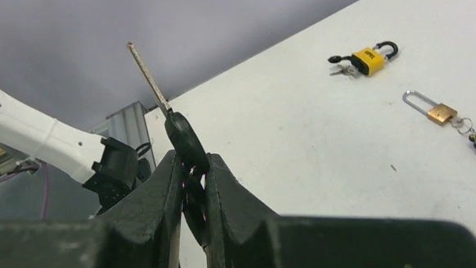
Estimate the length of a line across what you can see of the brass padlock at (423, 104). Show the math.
Physical size ≈ 8.1 cm
Endpoints: (403, 94), (450, 118)
Size in pixels = √((450 - 403)² + (118 - 94)²) = 53 px
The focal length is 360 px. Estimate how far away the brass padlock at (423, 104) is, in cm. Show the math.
Distance from the camera = focal length × physical size / size in pixels = 360 × 8.1 / 53 = 55.0 cm
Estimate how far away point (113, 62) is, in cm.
77.3
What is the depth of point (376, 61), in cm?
62.0
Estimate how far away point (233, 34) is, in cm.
80.8
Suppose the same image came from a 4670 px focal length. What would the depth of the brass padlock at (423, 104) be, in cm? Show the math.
Distance from the camera = focal length × physical size / size in pixels = 4670 × 8.1 / 53 = 713.7 cm
